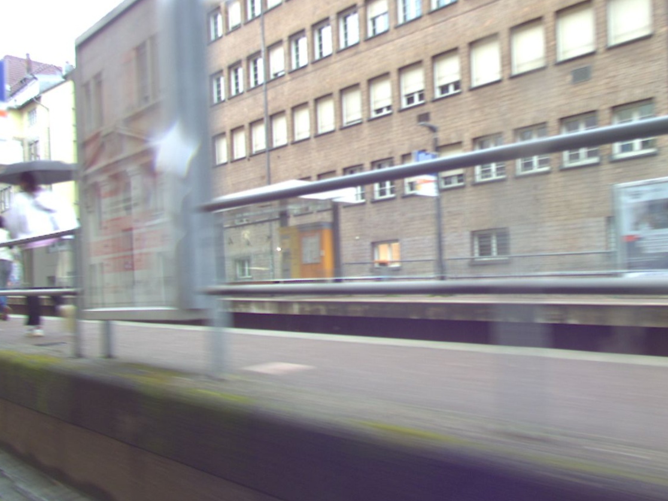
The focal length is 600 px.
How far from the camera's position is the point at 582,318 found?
373 inches

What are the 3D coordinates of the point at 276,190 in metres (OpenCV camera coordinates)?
(-0.25, -0.26, 2.71)

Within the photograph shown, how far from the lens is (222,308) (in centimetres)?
312

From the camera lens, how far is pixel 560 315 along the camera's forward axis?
9.82m

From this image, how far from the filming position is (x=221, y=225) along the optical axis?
3.13m

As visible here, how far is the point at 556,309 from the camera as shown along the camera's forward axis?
9.85 m

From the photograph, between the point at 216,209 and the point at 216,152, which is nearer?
the point at 216,209

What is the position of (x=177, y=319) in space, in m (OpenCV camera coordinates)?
(-0.81, 0.36, 3.23)

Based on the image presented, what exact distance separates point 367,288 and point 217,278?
1.20 metres

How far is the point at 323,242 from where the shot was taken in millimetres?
2491

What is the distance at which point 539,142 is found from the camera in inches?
66.9

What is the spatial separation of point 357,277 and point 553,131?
87cm

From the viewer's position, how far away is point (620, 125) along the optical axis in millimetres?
1541

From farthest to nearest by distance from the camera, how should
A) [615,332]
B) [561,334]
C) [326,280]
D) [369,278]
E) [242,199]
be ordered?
[561,334] > [615,332] > [242,199] > [326,280] > [369,278]

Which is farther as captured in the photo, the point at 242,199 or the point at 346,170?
the point at 242,199

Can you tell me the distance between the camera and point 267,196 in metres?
2.77

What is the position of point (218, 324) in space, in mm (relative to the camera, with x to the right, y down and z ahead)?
(-606, 387, 3252)

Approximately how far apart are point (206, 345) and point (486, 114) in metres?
3.71

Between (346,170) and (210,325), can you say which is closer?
(346,170)

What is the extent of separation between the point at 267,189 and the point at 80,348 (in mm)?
3375

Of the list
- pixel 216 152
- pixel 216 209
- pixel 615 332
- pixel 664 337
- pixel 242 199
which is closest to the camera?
pixel 242 199

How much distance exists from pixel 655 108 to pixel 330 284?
4.07ft

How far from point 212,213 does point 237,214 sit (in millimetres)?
235
